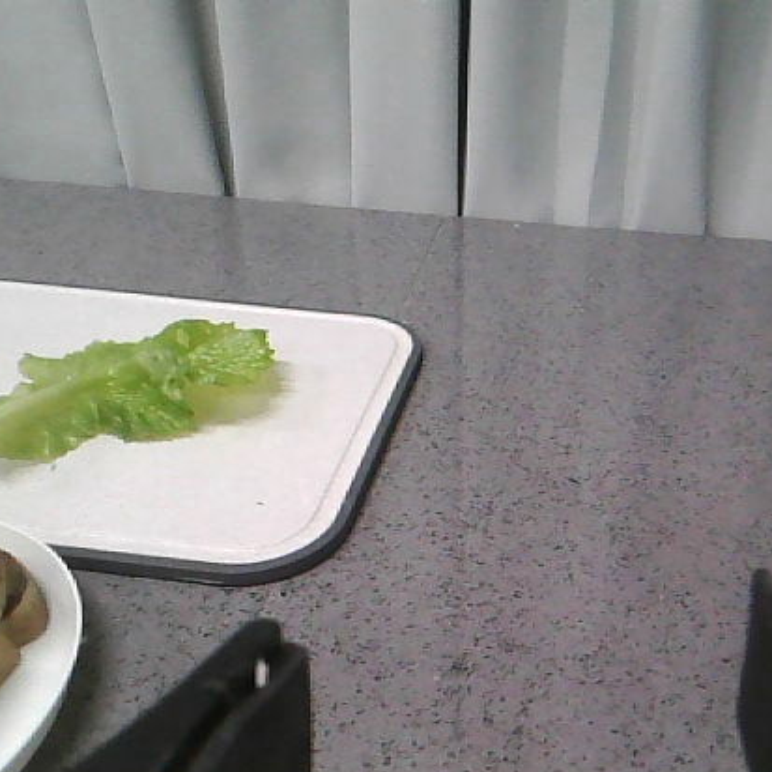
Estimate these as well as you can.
Seen from the camera, would moving rightward make the gripper's sideways miss of the ruffled bright green lettuce leaf worse? Answer: yes
After the wrist spins the camera 360 degrees about its viewing axis, where does the ruffled bright green lettuce leaf appear, right or left? Answer: left
Moving the white cutting board at pixel (249, 500) which way, left or right, would make it more off-centre in the picture? Answer: left
